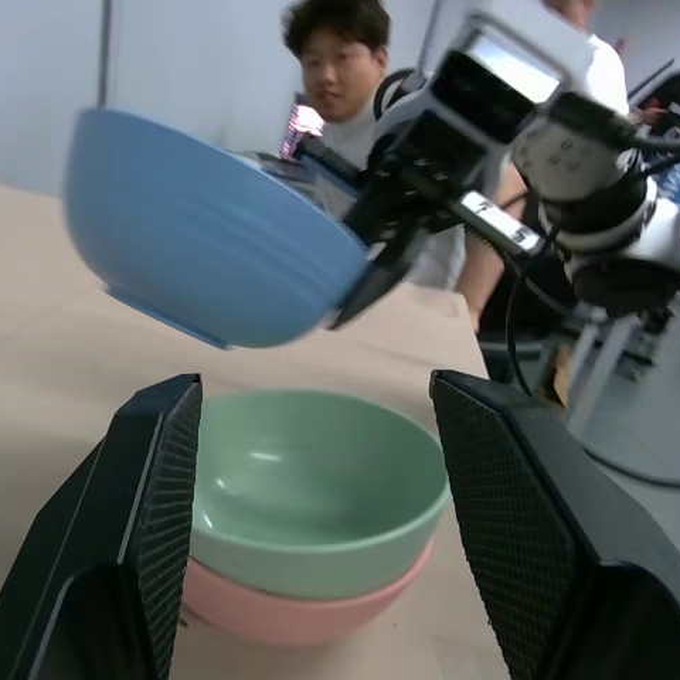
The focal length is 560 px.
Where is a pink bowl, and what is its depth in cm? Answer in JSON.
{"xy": [261, 616], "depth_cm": 19.9}
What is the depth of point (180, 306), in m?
0.21
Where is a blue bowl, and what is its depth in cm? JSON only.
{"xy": [201, 241], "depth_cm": 18.7}
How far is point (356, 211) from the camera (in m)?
0.26
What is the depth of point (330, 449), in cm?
29.9
